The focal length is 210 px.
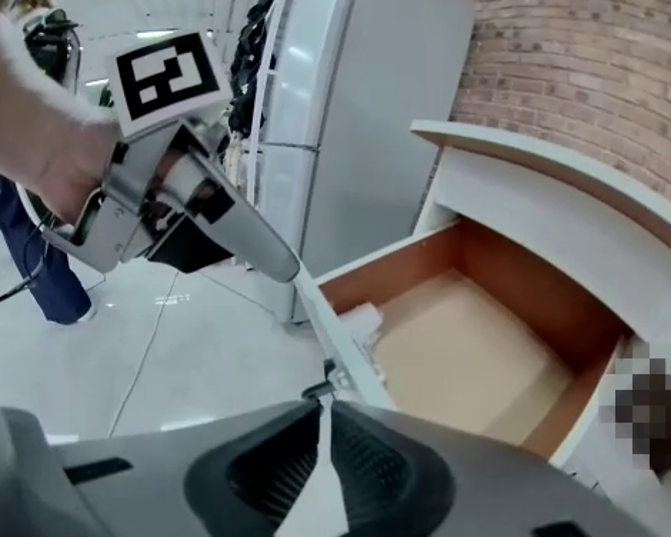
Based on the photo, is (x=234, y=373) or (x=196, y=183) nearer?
(x=196, y=183)

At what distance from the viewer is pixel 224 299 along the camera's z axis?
0.963m

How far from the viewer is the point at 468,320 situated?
0.292 metres

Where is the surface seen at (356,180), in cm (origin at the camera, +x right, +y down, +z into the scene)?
(6.9, -29.1, 69.1)

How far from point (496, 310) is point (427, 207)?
19.4cm

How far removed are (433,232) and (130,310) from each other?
1190 mm

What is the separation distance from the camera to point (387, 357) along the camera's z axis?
0.909 ft

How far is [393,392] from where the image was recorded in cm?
24.5

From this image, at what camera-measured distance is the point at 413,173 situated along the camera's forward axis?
787 mm

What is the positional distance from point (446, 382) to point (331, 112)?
66.8 centimetres

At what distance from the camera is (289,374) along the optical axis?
2.296ft

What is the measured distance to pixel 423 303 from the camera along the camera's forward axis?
0.326m

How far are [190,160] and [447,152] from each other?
298mm

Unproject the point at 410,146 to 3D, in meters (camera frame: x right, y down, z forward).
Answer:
(0.269, -0.444, 0.713)

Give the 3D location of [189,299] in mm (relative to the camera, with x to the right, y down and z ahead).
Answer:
(-707, 136, 904)

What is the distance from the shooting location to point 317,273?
82.7cm

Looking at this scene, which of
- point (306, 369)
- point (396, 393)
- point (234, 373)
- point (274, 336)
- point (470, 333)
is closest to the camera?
point (396, 393)

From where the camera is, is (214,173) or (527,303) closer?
(214,173)

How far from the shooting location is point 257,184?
3.412 feet

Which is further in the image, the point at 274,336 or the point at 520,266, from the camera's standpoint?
the point at 274,336

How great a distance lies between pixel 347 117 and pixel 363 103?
0.223 feet

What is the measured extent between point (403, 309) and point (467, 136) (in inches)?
9.60

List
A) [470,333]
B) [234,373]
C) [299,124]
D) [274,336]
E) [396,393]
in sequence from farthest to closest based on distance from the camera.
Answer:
[274,336] → [234,373] → [299,124] → [470,333] → [396,393]
